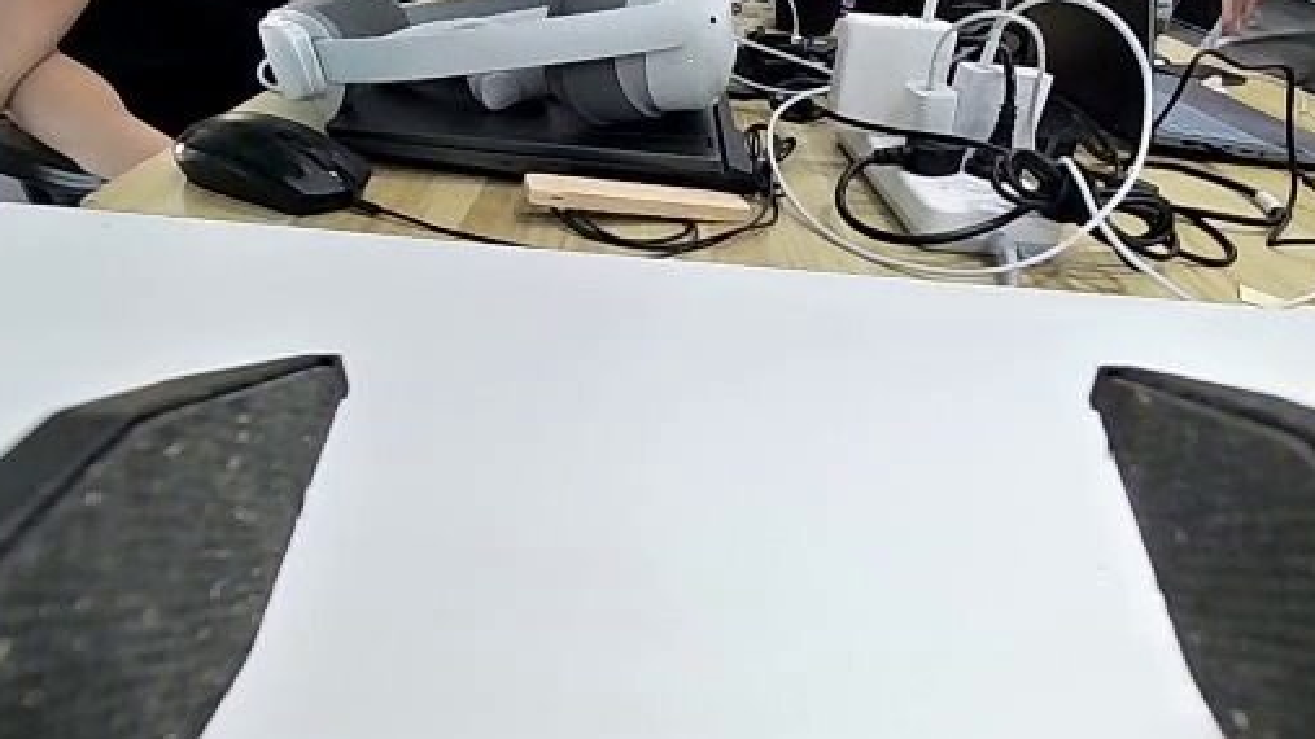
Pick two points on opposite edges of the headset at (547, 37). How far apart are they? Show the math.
True size ≈ 29.7 cm
Opposite edges: (266, 82), (730, 8)
Size in the image = √((730 − 266)² + (82 − 8)²) = 470 px
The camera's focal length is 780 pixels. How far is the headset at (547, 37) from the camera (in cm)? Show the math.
Depth = focal length × true size ÷ size in the image = 780 × 29.7 ÷ 470 = 49.3 cm
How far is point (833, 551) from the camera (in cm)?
25.6
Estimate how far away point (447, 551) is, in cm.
23.9
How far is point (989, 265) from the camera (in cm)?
47.7
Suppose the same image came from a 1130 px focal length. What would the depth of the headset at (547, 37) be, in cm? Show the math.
Depth = focal length × true size ÷ size in the image = 1130 × 29.7 ÷ 470 = 71.4 cm
